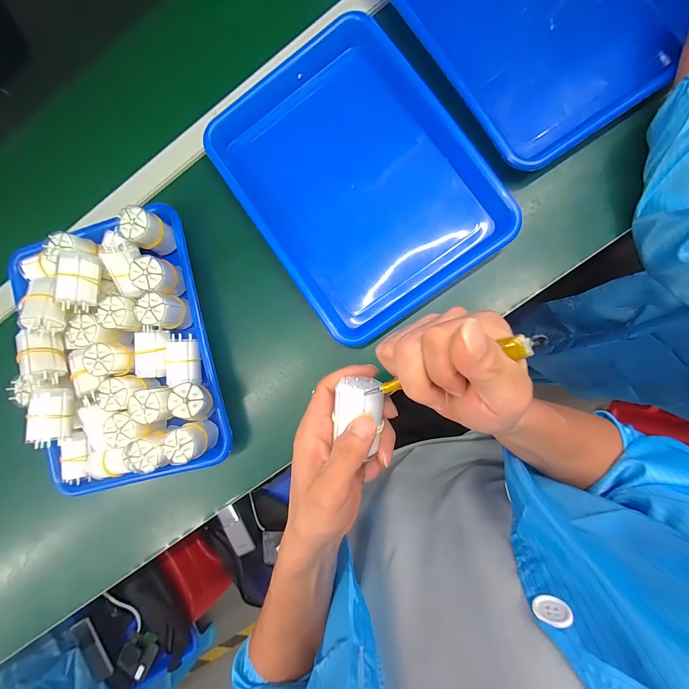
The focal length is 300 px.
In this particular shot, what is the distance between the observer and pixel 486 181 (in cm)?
34.0

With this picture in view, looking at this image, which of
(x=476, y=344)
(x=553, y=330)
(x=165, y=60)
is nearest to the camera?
(x=476, y=344)

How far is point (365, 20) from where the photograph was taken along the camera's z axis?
0.347m

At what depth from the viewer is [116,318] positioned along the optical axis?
350 mm

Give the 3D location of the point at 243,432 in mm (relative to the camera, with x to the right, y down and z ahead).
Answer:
(-133, 116, 399)

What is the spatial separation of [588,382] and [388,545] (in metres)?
0.620

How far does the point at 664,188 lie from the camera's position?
11.89 inches

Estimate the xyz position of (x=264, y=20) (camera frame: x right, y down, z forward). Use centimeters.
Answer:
(-14.7, -59.4, 55.6)

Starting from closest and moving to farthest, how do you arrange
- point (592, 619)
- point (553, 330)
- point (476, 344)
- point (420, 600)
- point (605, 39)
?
point (476, 344) → point (592, 619) → point (420, 600) → point (605, 39) → point (553, 330)

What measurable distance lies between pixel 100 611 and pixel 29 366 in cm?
70.5

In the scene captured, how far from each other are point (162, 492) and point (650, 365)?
1799mm

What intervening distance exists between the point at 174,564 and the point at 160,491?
924 millimetres

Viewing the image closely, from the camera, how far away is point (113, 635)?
677 millimetres

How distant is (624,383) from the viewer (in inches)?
22.50

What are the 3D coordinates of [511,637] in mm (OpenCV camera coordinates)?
(101, 178, 184)

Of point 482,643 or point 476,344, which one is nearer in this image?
point 476,344

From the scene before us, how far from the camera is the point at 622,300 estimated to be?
0.478m

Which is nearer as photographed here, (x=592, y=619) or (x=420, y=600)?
(x=592, y=619)

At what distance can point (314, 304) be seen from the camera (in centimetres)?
35.5

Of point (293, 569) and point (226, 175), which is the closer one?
point (293, 569)

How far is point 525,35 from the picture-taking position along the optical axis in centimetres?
35.3

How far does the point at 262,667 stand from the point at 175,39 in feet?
2.883

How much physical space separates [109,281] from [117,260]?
0.139ft
